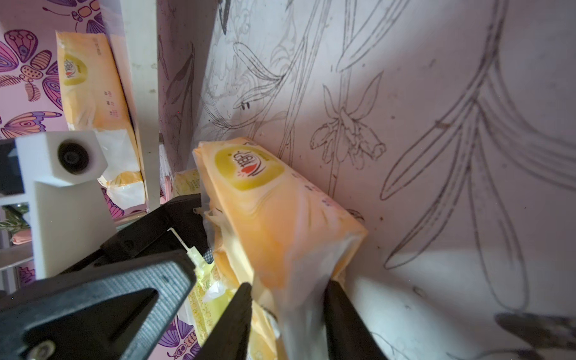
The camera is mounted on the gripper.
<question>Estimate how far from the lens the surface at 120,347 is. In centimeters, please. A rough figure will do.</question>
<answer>9 centimeters</answer>
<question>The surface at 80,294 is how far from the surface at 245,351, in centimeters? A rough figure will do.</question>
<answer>7 centimeters</answer>
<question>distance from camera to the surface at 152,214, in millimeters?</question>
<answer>179 millimeters</answer>
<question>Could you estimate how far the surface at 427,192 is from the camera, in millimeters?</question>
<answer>73 millimeters</answer>
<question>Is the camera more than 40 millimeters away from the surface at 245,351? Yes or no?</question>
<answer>yes</answer>
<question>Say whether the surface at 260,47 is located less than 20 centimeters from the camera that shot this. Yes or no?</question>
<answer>yes</answer>
